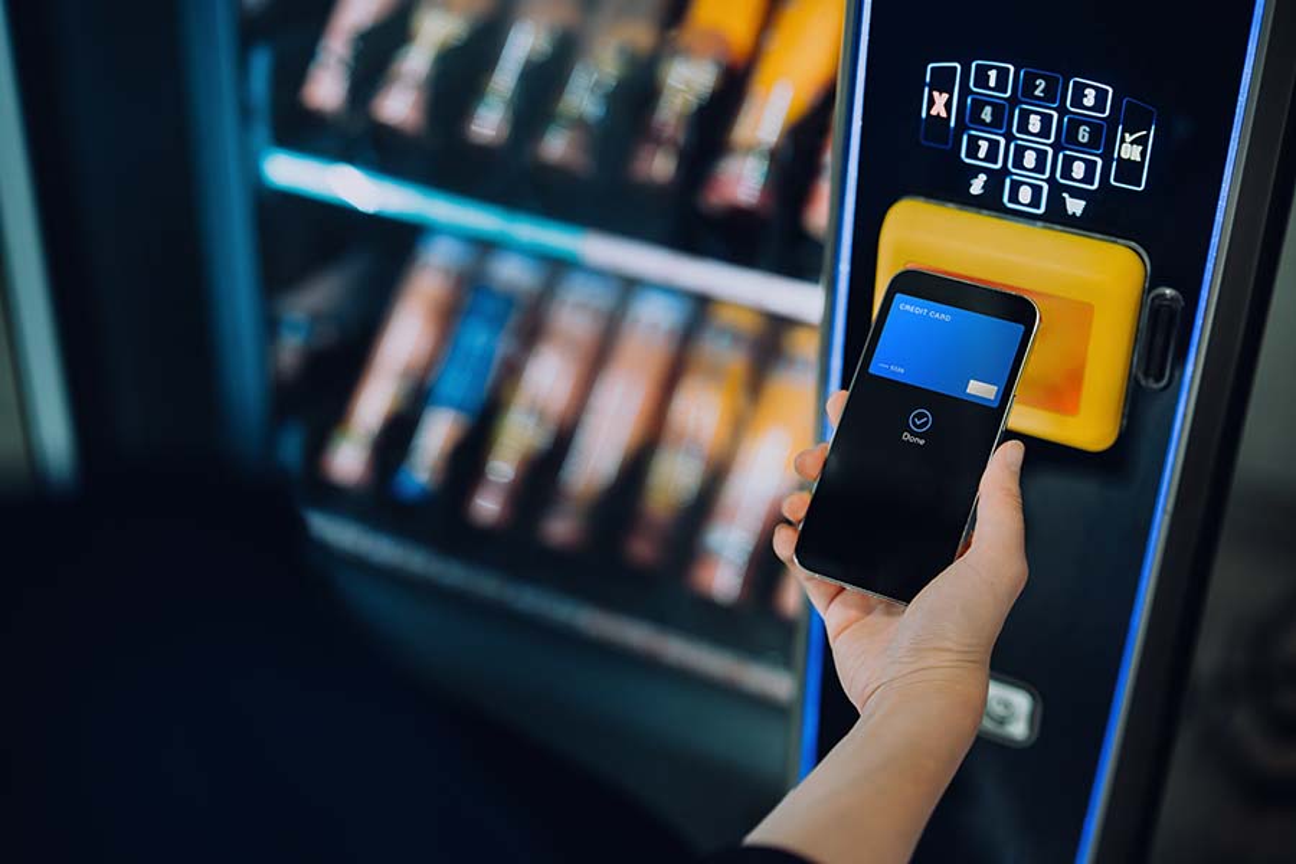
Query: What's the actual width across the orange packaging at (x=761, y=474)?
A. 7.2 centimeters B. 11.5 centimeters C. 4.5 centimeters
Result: C.
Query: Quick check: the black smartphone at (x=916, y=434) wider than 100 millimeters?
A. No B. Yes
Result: A.
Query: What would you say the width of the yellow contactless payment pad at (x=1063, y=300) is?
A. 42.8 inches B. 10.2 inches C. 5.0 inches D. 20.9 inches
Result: C.
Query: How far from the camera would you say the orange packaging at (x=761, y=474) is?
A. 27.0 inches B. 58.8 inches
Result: B.
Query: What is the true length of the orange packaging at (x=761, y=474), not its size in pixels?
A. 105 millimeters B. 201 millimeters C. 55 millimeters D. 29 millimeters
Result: B.
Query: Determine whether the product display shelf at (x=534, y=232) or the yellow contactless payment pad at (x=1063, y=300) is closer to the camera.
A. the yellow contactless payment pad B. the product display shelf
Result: A.
